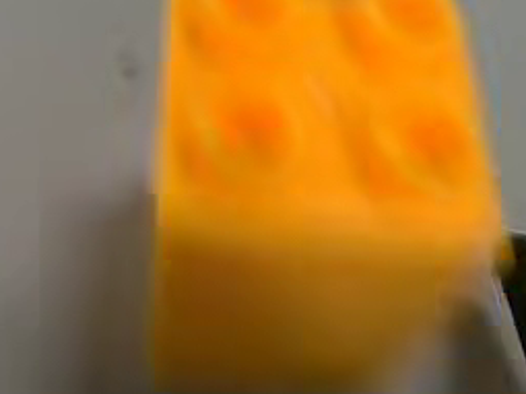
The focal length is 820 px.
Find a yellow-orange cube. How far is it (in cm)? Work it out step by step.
Location: (329, 207)
Opposite edges: (158, 175), (494, 184)
Span in pixels = sqrt((494 - 158)^2 + (184 - 175)^2) = 336 px
Actual span ≈ 3.3 cm
Distance from the camera = focal length * actual span / span in pixels = 820 * 3.3 / 336 = 8.1 cm
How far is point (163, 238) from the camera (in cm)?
8.1
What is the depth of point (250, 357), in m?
0.095
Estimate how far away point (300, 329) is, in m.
0.091
